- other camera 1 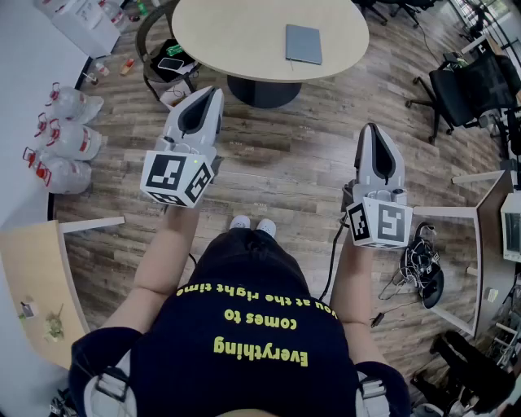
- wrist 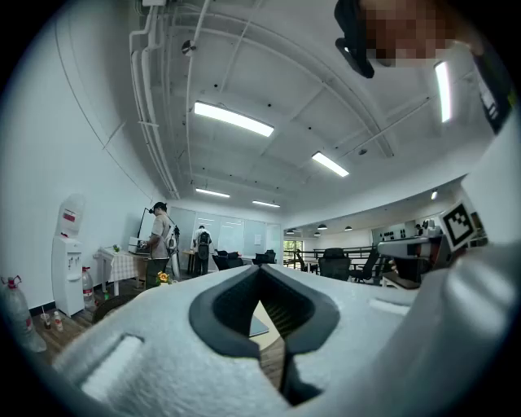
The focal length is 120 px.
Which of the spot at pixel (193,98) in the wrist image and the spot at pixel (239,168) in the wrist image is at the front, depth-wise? spot at pixel (193,98) in the wrist image
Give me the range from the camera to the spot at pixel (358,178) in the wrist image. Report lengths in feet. 11.2
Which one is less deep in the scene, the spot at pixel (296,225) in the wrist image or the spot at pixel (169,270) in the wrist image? spot at pixel (169,270) in the wrist image
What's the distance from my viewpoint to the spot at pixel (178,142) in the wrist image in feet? 9.6
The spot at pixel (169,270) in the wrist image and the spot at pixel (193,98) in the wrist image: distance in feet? 16.1
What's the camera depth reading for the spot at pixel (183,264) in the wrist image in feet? 13.2
